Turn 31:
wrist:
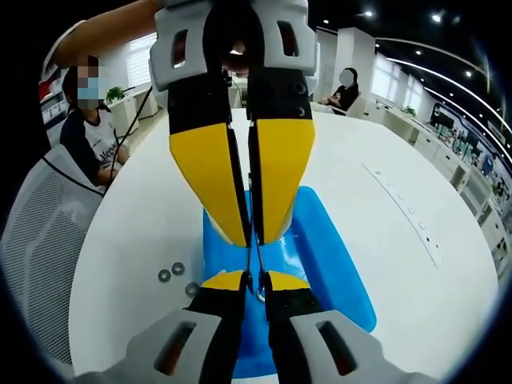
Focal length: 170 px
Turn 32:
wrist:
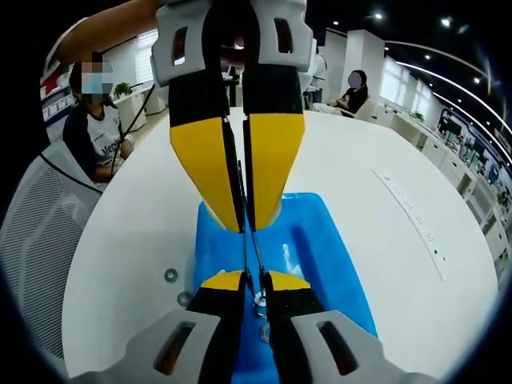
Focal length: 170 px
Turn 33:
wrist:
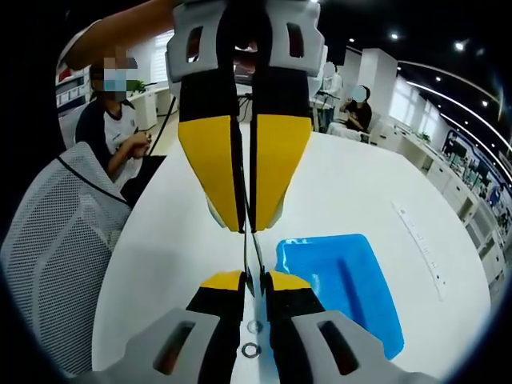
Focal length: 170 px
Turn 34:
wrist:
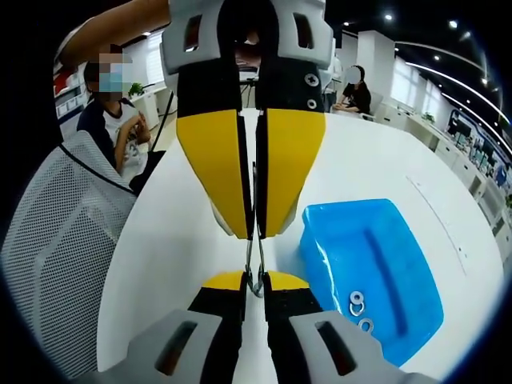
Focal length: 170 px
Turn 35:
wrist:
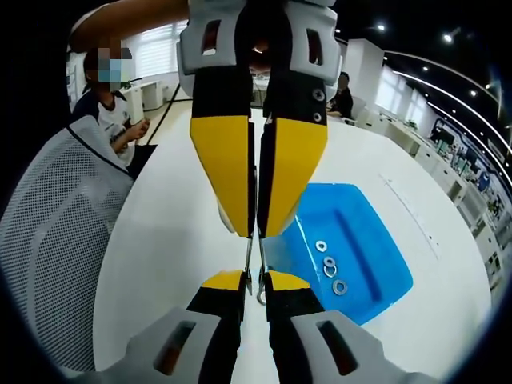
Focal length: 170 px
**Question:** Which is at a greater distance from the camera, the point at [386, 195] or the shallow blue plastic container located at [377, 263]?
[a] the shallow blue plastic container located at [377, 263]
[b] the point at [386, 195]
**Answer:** [b] the point at [386, 195]

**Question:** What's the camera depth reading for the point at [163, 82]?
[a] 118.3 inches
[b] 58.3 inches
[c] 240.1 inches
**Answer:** [a] 118.3 inches

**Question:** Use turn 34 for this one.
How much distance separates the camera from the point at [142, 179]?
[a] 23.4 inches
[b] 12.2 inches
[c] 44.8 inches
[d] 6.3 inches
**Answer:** [a] 23.4 inches

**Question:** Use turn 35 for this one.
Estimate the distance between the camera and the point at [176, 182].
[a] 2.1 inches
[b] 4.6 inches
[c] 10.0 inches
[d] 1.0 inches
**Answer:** [c] 10.0 inches

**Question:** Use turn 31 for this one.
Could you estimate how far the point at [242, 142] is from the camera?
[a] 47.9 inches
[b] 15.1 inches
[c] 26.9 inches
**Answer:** [b] 15.1 inches

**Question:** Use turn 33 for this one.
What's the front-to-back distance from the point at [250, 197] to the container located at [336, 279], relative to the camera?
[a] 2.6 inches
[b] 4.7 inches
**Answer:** [b] 4.7 inches

